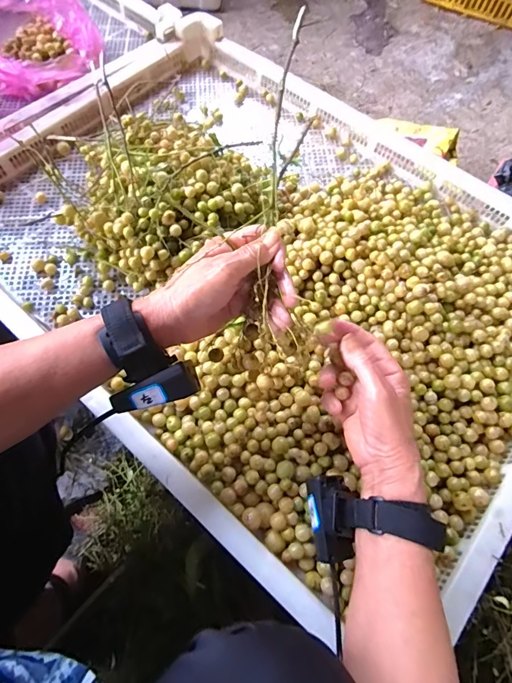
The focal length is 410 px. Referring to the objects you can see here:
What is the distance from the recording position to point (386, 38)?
123.9 centimetres

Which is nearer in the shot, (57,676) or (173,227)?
(57,676)

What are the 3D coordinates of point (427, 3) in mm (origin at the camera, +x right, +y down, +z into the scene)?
(567, -1127, 1305)

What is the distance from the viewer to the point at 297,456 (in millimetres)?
433

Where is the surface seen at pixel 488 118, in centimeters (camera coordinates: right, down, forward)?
(64.2, -62.3, 110.9)

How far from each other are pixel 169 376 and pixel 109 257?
266 mm

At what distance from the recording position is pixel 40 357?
0.292 metres

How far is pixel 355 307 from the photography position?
51.3 centimetres

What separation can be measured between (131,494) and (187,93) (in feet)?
2.171

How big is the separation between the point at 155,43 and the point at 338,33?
83.9cm

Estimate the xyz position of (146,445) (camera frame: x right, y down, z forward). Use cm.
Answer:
(-11.4, 10.5, 42.1)

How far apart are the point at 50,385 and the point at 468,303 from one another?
475 millimetres

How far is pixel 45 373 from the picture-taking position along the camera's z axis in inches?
11.46

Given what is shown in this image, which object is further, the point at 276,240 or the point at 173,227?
the point at 173,227

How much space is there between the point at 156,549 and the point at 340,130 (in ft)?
2.277

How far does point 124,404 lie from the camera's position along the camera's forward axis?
33.7cm

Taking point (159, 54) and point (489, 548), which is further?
point (159, 54)

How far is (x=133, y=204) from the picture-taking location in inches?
19.32

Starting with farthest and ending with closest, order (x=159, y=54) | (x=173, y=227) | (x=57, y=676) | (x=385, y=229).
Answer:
(x=159, y=54)
(x=385, y=229)
(x=173, y=227)
(x=57, y=676)

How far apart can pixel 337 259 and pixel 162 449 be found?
312 millimetres

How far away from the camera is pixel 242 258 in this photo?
0.311 m

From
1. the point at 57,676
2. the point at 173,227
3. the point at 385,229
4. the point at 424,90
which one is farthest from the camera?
the point at 424,90

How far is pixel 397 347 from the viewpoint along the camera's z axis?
1.634 ft
